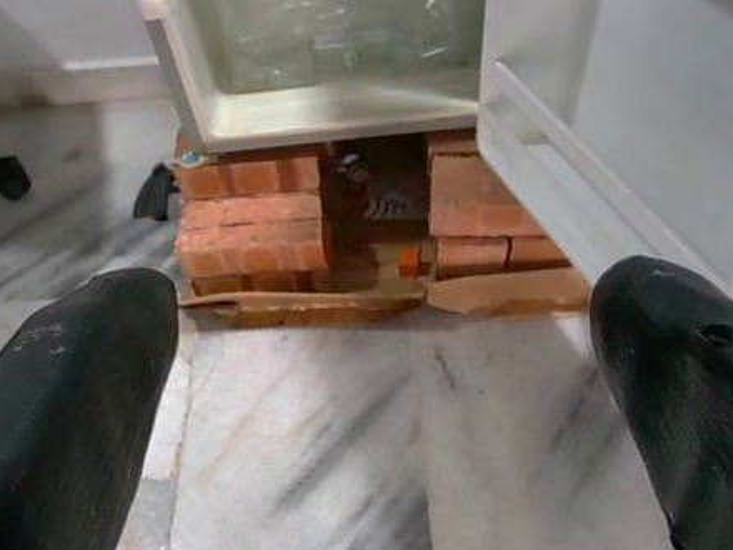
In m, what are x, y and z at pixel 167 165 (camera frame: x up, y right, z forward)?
(0.194, -0.355, 1.186)

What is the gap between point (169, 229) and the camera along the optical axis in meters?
1.100

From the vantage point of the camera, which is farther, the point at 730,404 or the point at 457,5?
the point at 457,5

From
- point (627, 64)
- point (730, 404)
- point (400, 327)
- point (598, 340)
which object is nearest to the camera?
point (730, 404)

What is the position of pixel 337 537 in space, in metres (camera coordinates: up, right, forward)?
(-0.312, -0.035, 0.798)

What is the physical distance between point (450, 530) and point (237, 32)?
667 mm

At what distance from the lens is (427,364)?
3.010 feet

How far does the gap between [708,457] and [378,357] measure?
86.2 centimetres

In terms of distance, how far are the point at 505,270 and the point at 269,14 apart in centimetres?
45.2

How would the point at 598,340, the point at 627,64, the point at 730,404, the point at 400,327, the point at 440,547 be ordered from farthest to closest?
the point at 400,327, the point at 440,547, the point at 627,64, the point at 598,340, the point at 730,404

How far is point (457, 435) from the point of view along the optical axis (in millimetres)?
859

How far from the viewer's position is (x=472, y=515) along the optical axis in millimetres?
803

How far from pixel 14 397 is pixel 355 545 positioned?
2.597 feet

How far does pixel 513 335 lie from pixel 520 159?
31.7cm

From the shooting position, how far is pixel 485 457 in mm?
840

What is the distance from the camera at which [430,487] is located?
0.825 m

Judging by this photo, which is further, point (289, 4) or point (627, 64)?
point (289, 4)

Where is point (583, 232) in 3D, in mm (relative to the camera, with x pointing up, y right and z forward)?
(40, 204, 636)

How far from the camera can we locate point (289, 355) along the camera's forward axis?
37.08 inches

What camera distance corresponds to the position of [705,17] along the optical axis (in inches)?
18.79

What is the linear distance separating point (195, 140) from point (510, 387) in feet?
1.724

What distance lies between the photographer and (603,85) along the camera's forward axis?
640mm

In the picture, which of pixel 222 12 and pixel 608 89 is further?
pixel 222 12
